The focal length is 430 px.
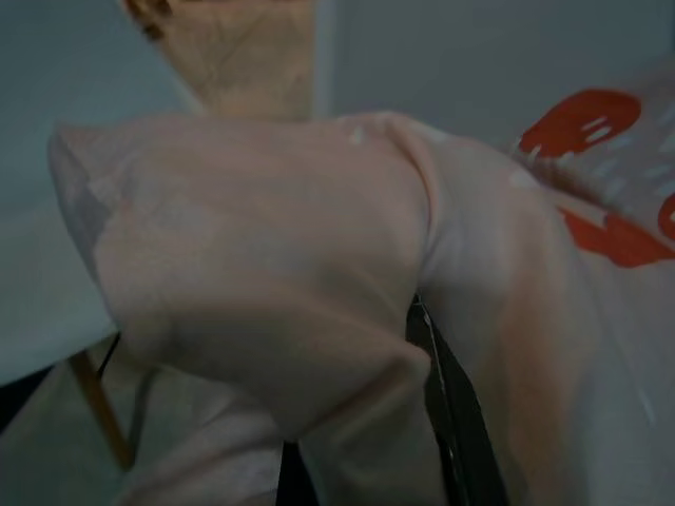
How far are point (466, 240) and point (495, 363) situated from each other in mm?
29

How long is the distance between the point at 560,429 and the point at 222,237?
0.07 meters

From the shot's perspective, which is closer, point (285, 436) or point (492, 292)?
point (285, 436)

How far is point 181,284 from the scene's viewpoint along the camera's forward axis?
0.205ft

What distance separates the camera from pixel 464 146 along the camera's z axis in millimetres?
126

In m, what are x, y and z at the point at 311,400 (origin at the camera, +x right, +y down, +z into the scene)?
(-0.004, 0.022, 0.064)

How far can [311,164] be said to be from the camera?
9.6 centimetres

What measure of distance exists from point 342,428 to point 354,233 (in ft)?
0.11

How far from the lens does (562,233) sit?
111mm

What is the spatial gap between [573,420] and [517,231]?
0.149ft

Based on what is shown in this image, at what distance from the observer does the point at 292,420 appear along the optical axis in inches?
2.55

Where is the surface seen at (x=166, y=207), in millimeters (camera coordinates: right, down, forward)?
(-30, -8, 73)

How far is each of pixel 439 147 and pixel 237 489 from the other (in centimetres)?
10.0

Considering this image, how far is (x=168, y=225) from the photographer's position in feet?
0.23

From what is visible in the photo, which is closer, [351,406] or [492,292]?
[351,406]

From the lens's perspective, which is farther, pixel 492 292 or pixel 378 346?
pixel 492 292

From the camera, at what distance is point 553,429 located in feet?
0.28

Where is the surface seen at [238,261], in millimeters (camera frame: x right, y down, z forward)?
(-15, 2, 65)

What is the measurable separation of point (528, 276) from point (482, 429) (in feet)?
0.16

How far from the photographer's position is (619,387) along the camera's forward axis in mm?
91

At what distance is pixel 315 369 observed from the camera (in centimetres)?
6.5
